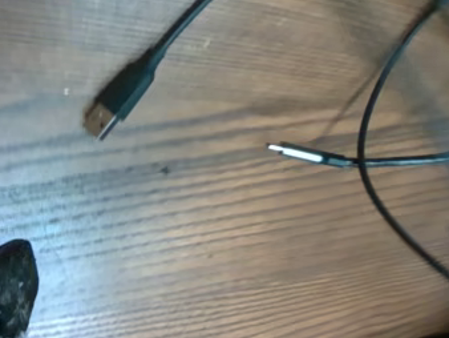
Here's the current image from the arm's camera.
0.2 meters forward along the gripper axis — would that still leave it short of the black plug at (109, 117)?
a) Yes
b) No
b
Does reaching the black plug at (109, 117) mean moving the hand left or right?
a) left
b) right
a
